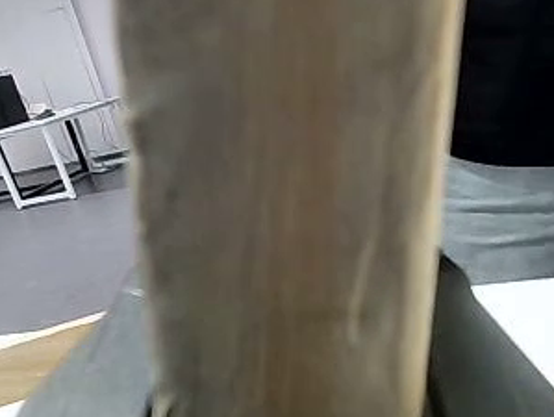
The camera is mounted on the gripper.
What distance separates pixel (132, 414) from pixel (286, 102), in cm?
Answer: 3.8 centimetres
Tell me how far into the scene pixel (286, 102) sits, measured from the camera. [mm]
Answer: 50 millimetres
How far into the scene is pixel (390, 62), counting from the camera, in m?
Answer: 0.049 metres
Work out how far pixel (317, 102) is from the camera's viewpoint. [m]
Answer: 0.050 metres
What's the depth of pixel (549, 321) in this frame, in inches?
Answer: 15.2 inches
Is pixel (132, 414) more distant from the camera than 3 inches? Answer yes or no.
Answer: No
